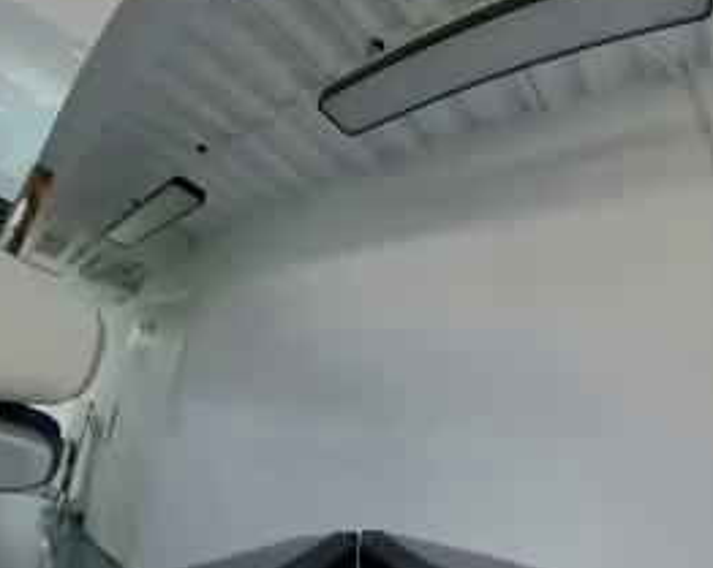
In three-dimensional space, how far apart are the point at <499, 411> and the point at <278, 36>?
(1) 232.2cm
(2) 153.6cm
2
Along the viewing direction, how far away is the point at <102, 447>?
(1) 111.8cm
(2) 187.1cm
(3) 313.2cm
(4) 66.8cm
3
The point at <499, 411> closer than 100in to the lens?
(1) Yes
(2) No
1
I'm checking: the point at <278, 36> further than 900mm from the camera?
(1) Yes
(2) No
1
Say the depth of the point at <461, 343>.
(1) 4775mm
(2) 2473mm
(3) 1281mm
3
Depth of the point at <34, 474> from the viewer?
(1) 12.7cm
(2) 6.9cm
1
